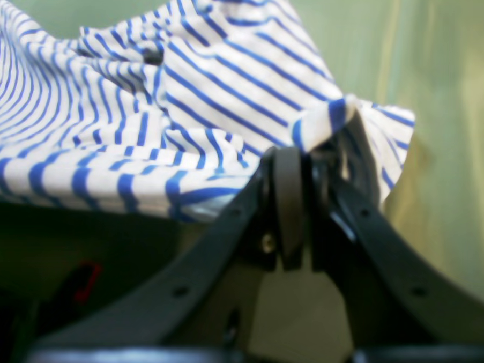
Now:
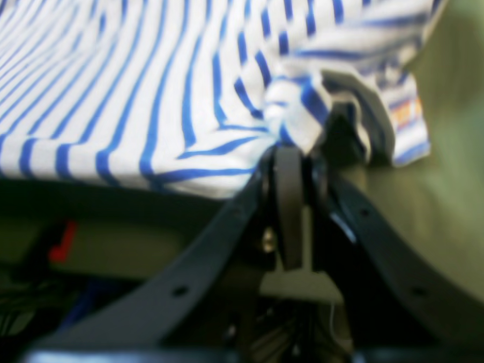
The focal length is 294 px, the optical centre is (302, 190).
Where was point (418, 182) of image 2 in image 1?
hidden
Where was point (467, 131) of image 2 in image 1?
[457, 254]
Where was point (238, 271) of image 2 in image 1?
on the gripper
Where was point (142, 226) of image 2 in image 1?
hidden
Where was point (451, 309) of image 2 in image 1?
on the gripper
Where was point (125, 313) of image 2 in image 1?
on the gripper
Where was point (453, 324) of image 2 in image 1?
on the gripper
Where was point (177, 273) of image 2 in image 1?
on the gripper
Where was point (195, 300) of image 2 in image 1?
on the gripper
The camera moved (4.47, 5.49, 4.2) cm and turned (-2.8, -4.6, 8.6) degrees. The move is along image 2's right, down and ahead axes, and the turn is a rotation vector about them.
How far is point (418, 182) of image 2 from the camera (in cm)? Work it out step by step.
Same point in image 1: hidden, so can't triangulate
Depth ≈ 17.8 cm
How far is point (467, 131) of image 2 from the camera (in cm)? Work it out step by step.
Same point in image 1: (457, 254)
Lens distortion: small
Without the rotation = (457, 254) rotated by (2.8, 4.6, -8.6) degrees = (494, 215)
Disparity in y = 215 - 131 = 84 px
Pixels from centre = 215 - 190 = 25 px
Depth = (focal length · move down - pixels from centre · move ahead) / disparity = (294 · 5.49 - 25 · 4.2) / 84 = (1614.06 - 105) / 84 = 1509.06 / 84 = 18.0 cm
